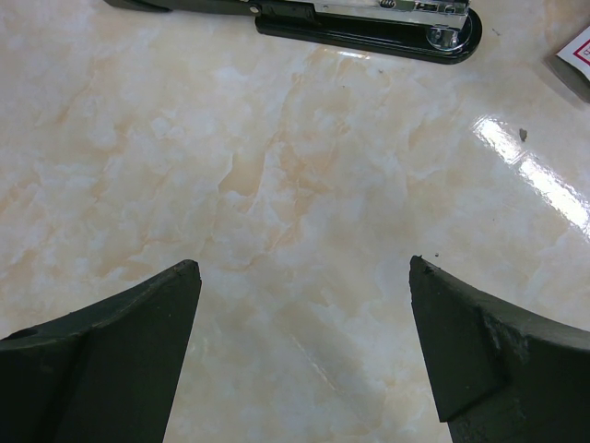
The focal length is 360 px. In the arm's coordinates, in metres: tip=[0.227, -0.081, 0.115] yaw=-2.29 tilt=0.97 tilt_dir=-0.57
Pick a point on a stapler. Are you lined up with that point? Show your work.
Stapler: pixel (439, 31)
Spot straight below the gripper: (335, 262)
Error right in the image ~ 0.070 m
Error up in the image ~ 0.146 m
Image right, in the arm's axes = (cos(yaw), sin(yaw)) = (cos(-2.29), sin(-2.29)) = (-0.659, -0.752)
Image up, in the arm's axes = (-sin(yaw), cos(yaw)) = (0.752, -0.659)
Move = error right * image right + error up * image up = 0.070 * (-0.659, -0.752) + 0.146 * (0.752, -0.659) = (0.064, -0.149) m
Target = tip + move = (0.227, -0.081) + (0.064, -0.149) = (0.291, -0.230) m
Distance to move = sqrt(0.064**2 + (-0.149)**2) = 0.162 m
Lined up (within 0.02 m)? 0.162 >= 0.02, so no
